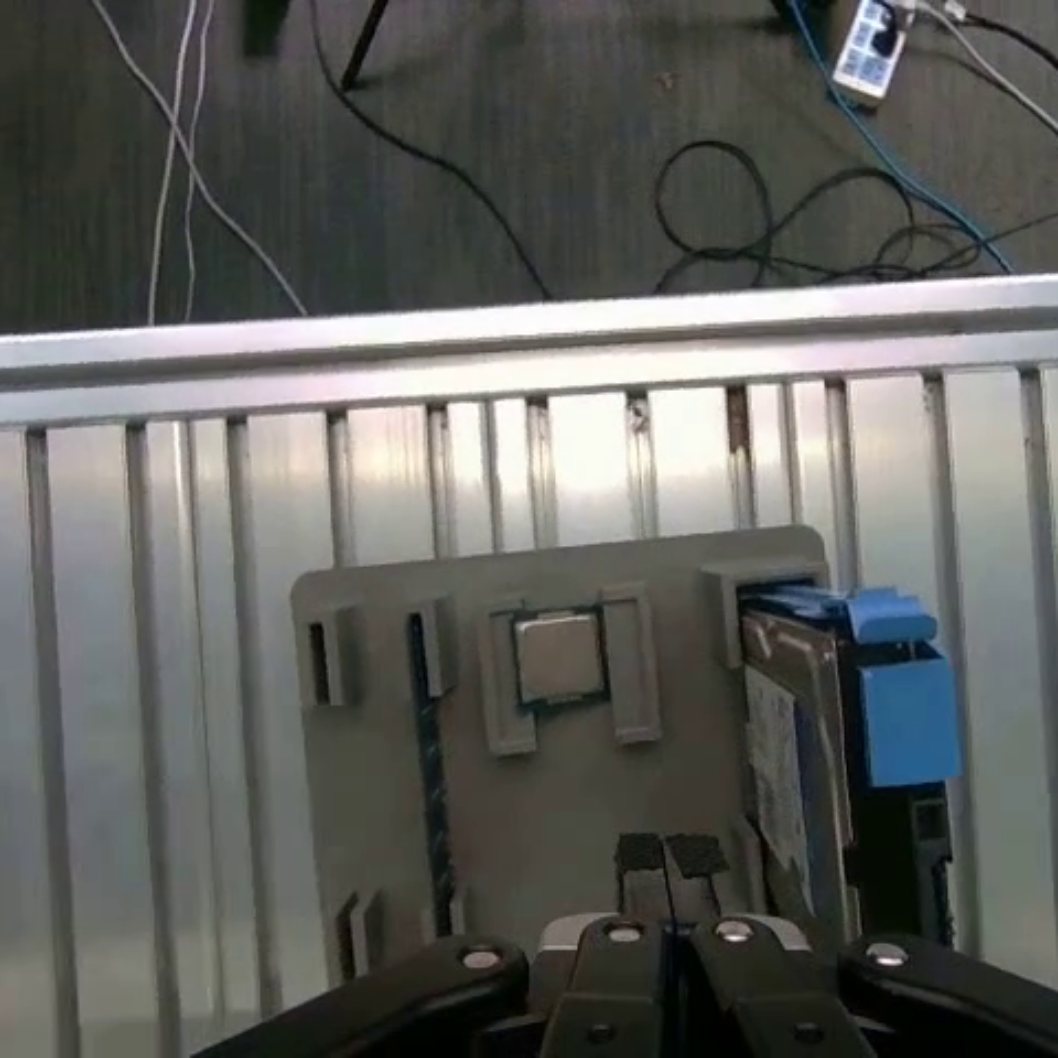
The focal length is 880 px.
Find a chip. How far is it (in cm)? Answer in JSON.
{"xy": [560, 655], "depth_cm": 32.8}
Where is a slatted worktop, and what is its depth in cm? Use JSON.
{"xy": [128, 660], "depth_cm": 34.3}
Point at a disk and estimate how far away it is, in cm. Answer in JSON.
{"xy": [781, 761], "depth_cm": 25.8}
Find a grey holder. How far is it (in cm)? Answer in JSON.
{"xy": [569, 576], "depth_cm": 33.7}
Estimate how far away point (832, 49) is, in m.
1.184
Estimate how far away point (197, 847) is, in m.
0.342
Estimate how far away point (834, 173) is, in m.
1.201
